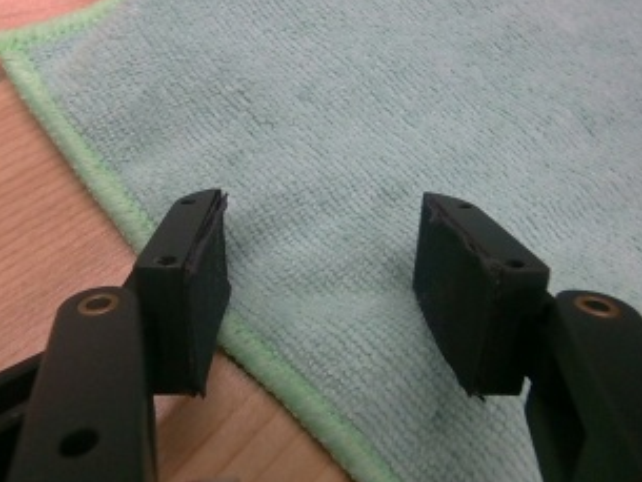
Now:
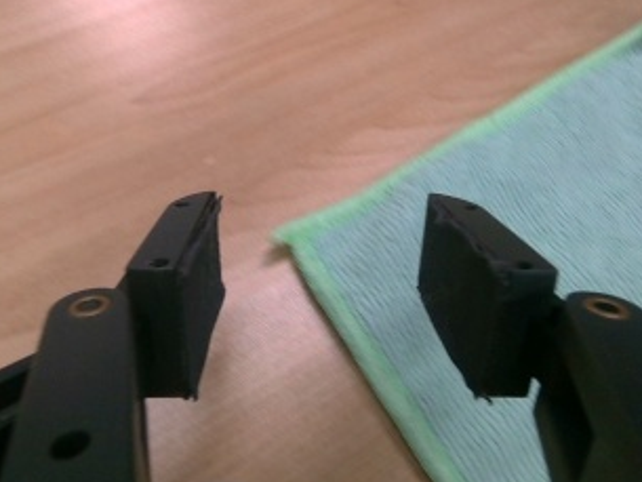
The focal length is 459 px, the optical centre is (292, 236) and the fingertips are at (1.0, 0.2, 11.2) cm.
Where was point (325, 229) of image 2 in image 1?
[44, 40]
